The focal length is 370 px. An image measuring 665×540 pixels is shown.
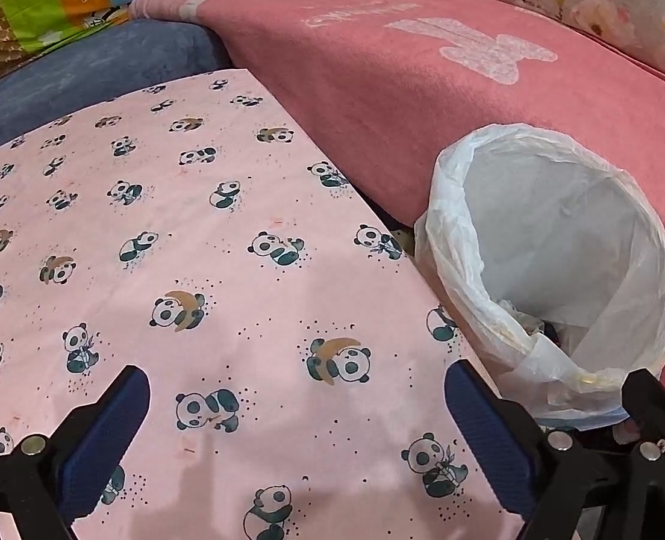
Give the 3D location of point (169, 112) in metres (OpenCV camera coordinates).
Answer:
(-0.183, -0.181, 0.367)

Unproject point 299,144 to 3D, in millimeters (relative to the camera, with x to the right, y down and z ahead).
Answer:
(-29, -116, 328)

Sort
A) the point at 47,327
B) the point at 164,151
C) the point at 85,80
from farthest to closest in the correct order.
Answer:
the point at 85,80 > the point at 164,151 > the point at 47,327

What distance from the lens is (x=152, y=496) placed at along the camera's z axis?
0.480 ft

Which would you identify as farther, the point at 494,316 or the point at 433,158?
the point at 433,158

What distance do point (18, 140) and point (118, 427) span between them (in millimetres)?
514

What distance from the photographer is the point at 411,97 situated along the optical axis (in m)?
0.41

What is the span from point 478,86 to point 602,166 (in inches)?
6.38

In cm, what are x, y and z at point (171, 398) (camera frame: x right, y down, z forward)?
(-8.6, 7.1, 18.1)

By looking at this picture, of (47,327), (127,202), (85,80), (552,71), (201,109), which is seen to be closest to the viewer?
(47,327)

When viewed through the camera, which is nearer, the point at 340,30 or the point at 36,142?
the point at 36,142

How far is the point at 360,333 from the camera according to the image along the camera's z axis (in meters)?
0.21

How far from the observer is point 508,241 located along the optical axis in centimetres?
40.3

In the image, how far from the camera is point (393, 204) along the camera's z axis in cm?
52.3

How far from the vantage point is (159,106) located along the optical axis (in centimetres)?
37.7

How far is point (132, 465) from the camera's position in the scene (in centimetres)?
15.5

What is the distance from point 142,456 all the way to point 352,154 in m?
0.49

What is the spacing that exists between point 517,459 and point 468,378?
3.3cm

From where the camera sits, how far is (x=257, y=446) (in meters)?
0.17

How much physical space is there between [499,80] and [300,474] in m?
0.43

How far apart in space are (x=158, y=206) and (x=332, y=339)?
0.584 feet

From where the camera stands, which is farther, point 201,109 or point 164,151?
point 201,109

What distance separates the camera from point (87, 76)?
1.698ft
